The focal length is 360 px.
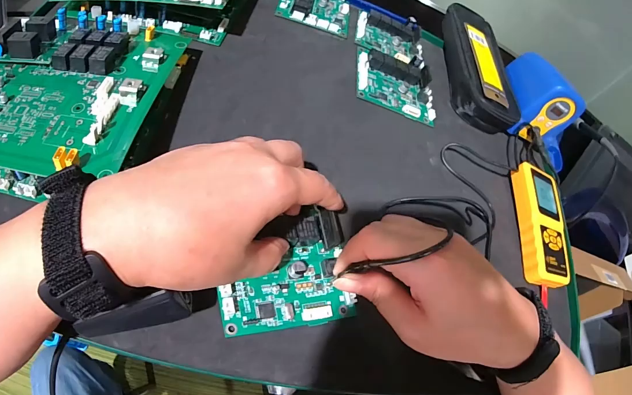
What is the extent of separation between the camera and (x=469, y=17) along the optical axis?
18.28 inches

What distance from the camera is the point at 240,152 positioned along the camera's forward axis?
0.172m

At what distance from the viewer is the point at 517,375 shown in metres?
0.183

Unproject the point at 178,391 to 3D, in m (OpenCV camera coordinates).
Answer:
(-0.415, 0.557, 0.872)

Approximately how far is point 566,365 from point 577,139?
1.235 meters

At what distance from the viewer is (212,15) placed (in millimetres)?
322

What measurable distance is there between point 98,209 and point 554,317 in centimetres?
44.7

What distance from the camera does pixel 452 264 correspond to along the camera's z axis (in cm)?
17.9

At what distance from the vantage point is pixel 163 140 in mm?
254

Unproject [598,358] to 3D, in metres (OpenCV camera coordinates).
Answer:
(0.875, 0.472, 0.748)

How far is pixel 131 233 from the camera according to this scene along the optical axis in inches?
4.90

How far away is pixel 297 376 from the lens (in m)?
0.211

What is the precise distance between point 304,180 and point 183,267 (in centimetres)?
8.0

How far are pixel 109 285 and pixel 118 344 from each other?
87 millimetres

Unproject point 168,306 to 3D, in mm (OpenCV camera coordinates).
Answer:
(-76, 53, 163)

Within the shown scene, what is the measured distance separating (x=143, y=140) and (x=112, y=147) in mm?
51

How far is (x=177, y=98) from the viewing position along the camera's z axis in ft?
0.908
